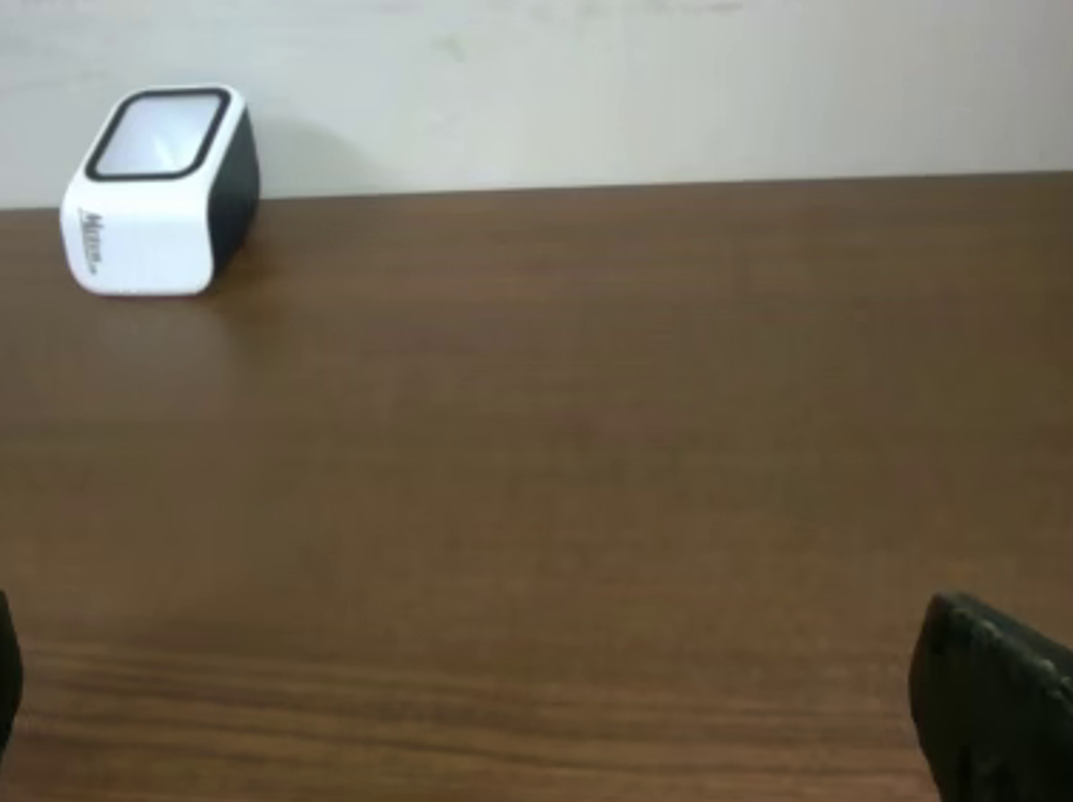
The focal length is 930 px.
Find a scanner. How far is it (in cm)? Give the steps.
Position in the image: (160, 189)
Edge pixels: (66, 190), (260, 190)
Size in the image = 260 − 66 = 194 px
True size ≈ 11.5 cm
Distance from the camera = focal length × true size / size in the image = 930 × 11.5 / 194 = 55.1 cm
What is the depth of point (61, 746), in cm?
28.3
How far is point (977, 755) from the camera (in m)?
0.083
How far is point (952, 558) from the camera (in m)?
0.316
